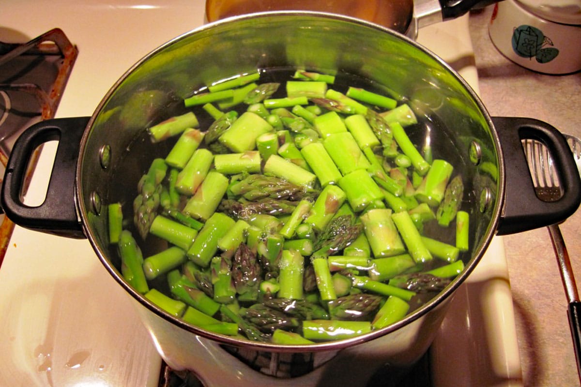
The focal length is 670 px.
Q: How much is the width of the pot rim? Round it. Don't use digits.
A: Nine inches
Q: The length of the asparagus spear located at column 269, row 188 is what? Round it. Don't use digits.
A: Two inches
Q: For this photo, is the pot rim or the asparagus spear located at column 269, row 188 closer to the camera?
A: The pot rim
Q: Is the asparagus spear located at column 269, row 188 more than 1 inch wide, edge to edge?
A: No
